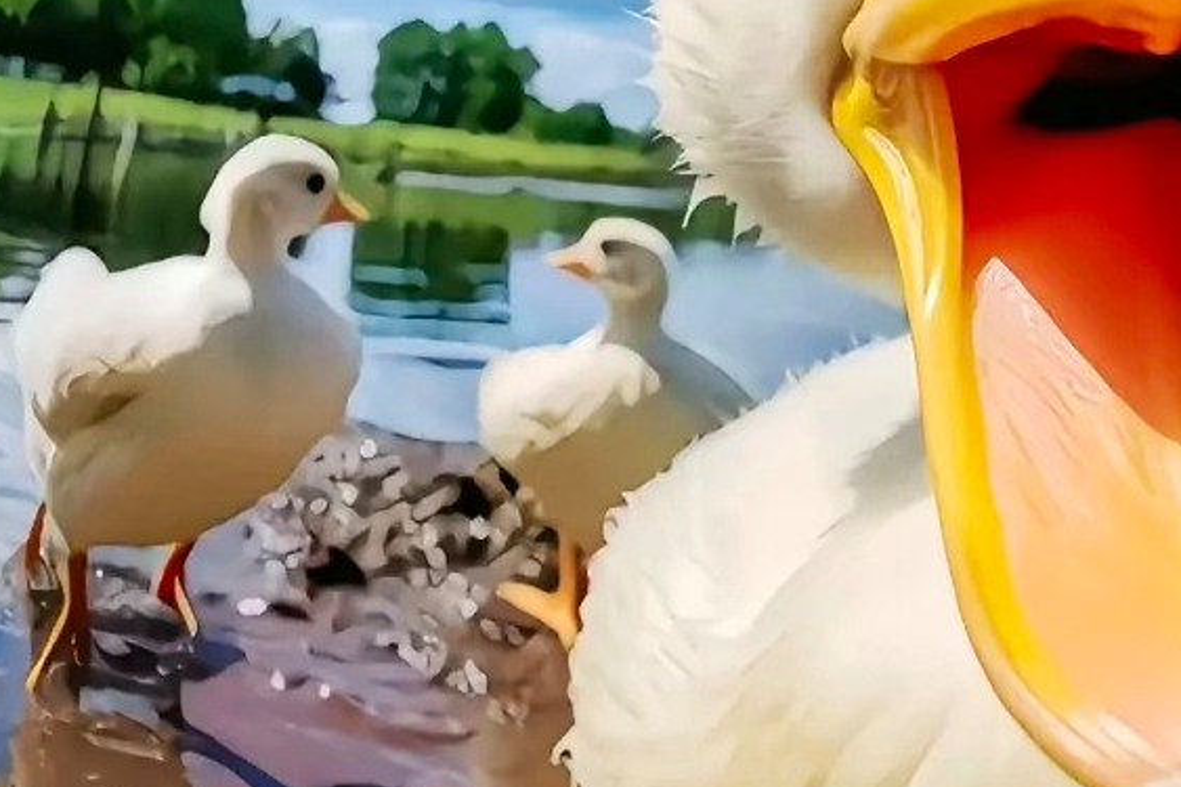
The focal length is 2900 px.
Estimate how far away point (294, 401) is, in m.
1.785
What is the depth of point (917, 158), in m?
1.037
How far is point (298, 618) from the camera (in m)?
1.815
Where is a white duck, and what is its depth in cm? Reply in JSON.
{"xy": [183, 378], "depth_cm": 185.9}
